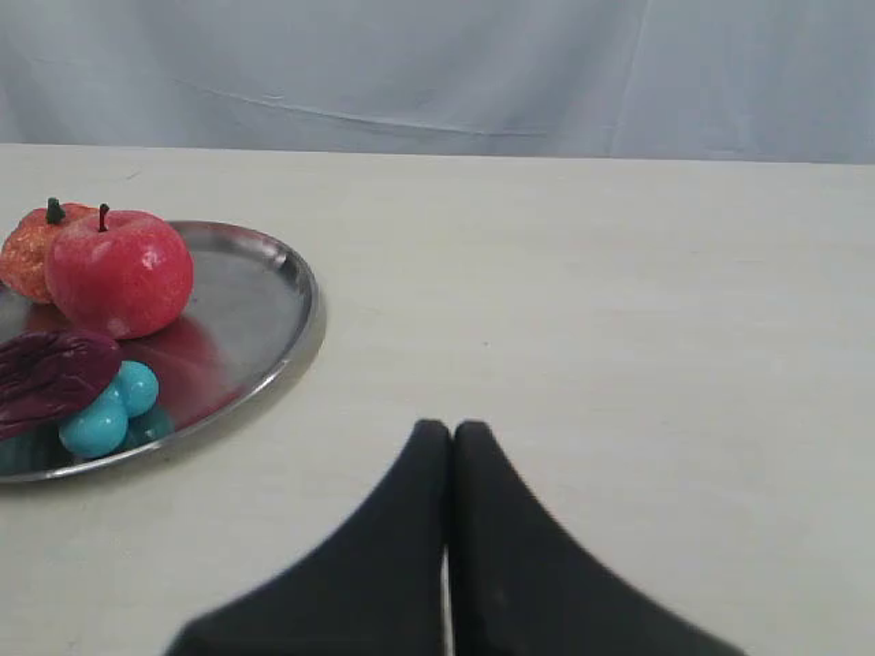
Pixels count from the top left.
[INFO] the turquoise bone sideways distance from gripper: Left by 166 millimetres
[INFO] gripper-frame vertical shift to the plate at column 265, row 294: Down by 86 millimetres
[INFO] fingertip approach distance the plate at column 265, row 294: 343 millimetres
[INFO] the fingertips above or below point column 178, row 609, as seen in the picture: Above
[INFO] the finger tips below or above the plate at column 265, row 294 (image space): Below
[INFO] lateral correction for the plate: Left
